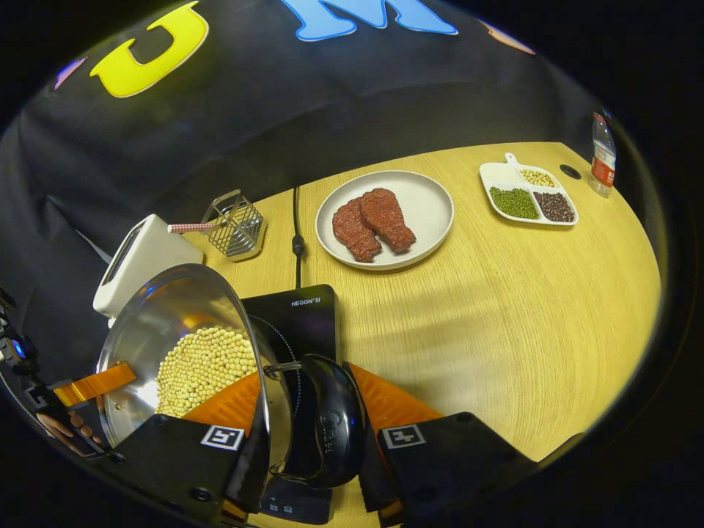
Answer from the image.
- measured depth of the spot at x=261, y=155 (centimeters): 43.8
- measured depth of the spot at x=210, y=328 (centimeters): 18.9
- measured depth of the spot at x=160, y=300 (centimeters): 18.1
- measured depth of the spot at x=361, y=224 (centimeters): 34.5
- measured depth of the spot at x=228, y=235 (centimeters): 38.2
- measured depth of the spot at x=202, y=117 (centimeters): 32.3
